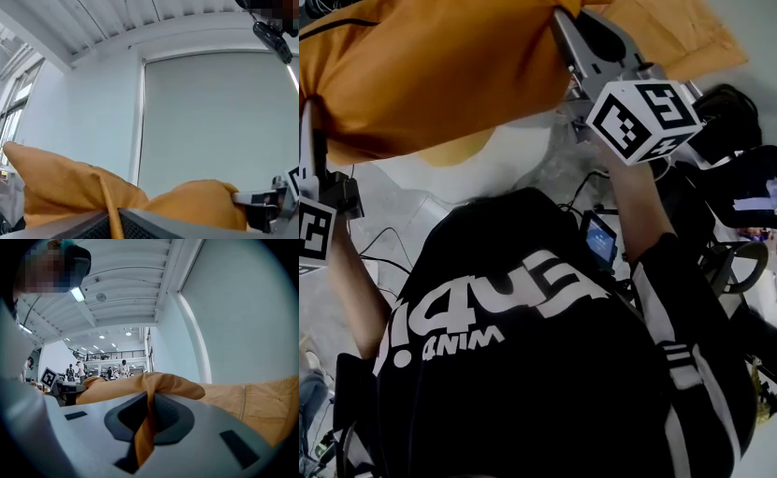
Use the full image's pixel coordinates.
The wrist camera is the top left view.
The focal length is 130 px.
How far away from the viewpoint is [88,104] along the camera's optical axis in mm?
1356

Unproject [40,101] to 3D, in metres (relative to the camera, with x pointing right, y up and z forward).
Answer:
(-1.803, 0.393, 1.743)

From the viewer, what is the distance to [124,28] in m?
1.550

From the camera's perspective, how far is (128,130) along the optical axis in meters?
1.083

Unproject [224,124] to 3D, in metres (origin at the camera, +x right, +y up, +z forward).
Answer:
(0.644, -0.028, 1.114)

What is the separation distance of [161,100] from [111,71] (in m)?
0.667

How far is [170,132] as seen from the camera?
3.903 ft

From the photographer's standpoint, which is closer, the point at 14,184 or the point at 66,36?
the point at 14,184

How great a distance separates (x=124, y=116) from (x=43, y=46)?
1469mm

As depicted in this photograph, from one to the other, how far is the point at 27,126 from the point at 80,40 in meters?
1.651

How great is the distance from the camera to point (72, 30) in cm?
144.3

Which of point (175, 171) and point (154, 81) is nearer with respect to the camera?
point (175, 171)

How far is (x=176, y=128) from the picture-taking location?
3.910 feet

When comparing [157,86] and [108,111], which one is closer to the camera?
[108,111]

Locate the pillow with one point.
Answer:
(68,184)

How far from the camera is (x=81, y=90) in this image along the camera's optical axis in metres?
1.493

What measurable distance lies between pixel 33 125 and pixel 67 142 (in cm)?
99.8

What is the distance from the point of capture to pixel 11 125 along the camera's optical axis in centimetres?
234.6
